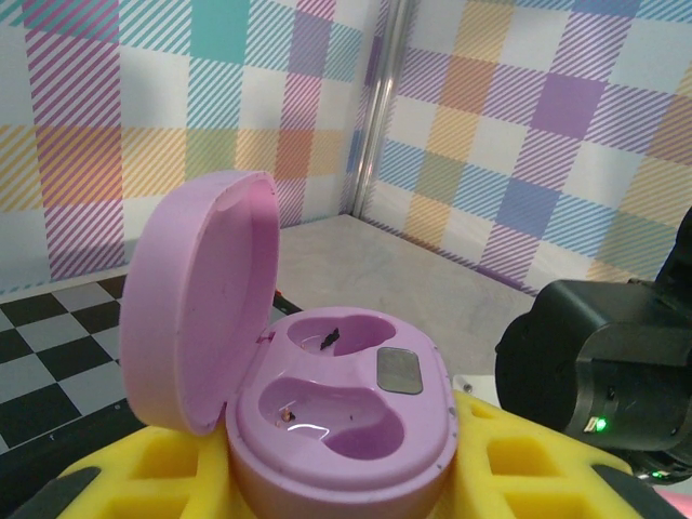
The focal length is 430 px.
Q1. Say the depth of the case at (335, 422). (in millimeters)
A1. 73

Q2. Which is the far one, the point at (641, 97) or the point at (362, 367)?
A2. point at (641, 97)

Q3. Find the depth of the point at (161, 63). (in millimeters)
A3. 501

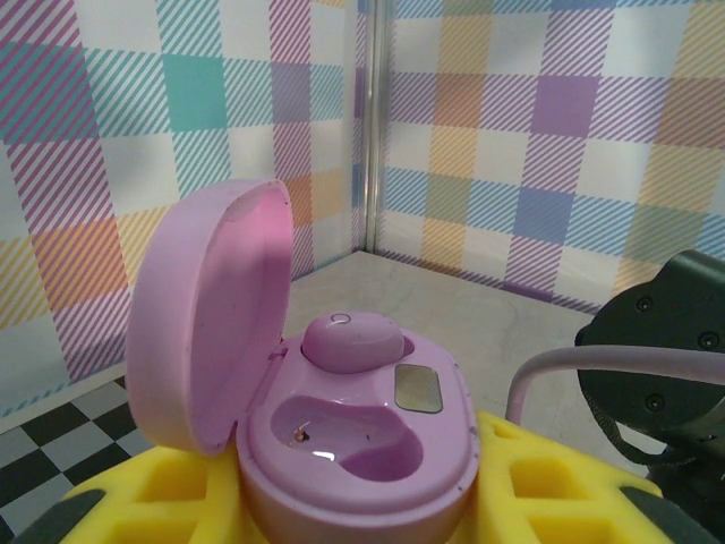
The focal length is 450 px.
Q4. Say the depth of the point at (216, 325). (in millimeters)
A4. 77

Q5. Which is the far one, the point at (289, 256) or the point at (122, 190)?
A5. point at (122, 190)

Q6. Find the depth of the point at (486, 86). (in millimeters)
A6. 746

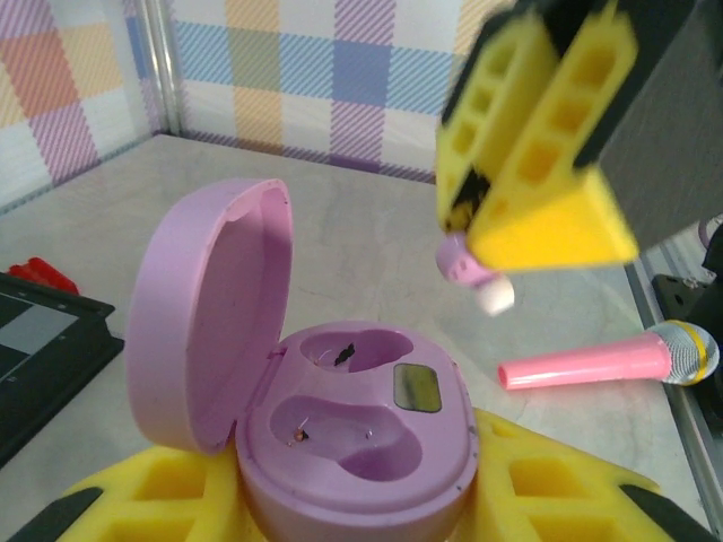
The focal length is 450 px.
Q7. Say the depth of the lilac charging case at (353, 435). (in millimeters)
A7. 74

Q8. Which is the far one, the point at (319, 85) or the point at (62, 436)?
A8. point at (319, 85)

Q9. Find the depth of the point at (676, 162). (in millimeters)
A9. 99

